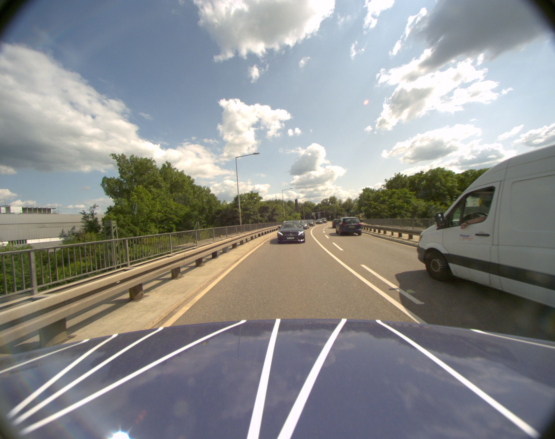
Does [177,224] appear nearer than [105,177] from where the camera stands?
Yes

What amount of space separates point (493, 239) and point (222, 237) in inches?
579

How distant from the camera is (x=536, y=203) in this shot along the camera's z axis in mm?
2770

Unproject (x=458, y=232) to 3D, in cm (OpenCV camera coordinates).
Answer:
(361, 21, 391)

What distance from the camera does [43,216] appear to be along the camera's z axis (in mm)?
71507

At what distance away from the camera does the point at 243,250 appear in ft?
34.0

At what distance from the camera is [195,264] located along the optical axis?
5480mm

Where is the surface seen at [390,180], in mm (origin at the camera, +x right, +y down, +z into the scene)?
(40648, -15009, 70721)

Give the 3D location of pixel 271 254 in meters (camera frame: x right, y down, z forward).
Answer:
(-0.35, 1.59, 9.49)

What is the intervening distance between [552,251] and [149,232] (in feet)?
163

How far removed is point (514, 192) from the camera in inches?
120

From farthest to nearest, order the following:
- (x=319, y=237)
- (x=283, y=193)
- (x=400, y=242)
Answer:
(x=283, y=193) → (x=319, y=237) → (x=400, y=242)

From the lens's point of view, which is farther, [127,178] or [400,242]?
[127,178]

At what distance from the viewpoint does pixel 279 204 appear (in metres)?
46.6

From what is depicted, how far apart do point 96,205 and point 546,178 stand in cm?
8603

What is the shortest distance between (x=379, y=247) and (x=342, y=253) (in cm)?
312

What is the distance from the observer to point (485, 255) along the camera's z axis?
3.41m

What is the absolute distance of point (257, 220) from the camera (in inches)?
1635

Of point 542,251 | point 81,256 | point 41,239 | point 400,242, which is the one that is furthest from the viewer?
point 41,239

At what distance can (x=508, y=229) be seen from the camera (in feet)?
10.3

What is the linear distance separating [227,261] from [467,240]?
6973 millimetres

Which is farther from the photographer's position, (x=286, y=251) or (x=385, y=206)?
(x=385, y=206)

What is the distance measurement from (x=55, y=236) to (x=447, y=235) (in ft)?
373
